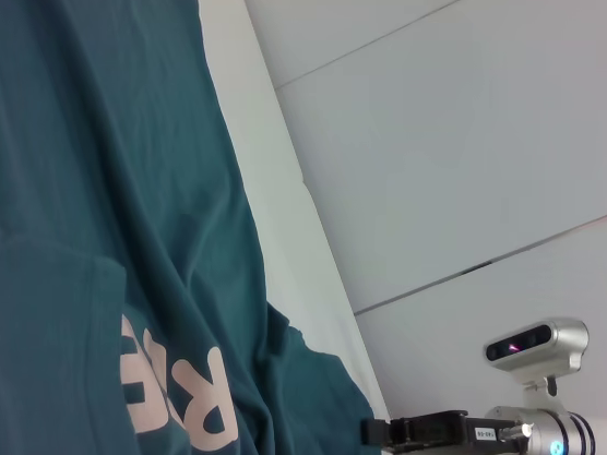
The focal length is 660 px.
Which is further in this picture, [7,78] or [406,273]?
[406,273]

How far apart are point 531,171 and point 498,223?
0.083m

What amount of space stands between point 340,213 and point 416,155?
0.139 meters

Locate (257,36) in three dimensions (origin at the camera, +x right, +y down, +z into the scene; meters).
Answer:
(-0.075, -0.311, 1.089)

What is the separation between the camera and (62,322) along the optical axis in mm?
258

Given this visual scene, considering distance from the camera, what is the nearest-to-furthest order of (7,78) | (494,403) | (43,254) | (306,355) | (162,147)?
(43,254) → (7,78) → (162,147) → (306,355) → (494,403)

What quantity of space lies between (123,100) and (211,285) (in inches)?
5.38

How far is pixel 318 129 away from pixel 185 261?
65.3cm

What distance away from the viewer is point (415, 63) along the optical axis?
0.995 meters

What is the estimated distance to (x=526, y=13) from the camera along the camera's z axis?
3.142 feet

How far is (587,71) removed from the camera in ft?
3.000

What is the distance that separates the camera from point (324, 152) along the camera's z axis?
39.80 inches

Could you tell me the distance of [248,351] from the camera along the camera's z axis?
466 millimetres

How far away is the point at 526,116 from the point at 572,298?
0.846 ft

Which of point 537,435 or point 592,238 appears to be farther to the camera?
point 592,238

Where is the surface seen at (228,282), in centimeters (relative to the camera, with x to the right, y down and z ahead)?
(-5.4, 4.0, 48.4)

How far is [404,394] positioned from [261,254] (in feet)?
1.431

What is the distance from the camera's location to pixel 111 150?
36.8cm

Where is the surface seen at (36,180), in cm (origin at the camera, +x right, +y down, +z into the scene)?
(-12.3, -2.2, 31.0)

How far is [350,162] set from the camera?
99.5cm

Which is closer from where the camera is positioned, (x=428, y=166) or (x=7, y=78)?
(x=7, y=78)

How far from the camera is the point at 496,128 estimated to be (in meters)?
0.938

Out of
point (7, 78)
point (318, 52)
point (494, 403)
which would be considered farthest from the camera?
point (318, 52)
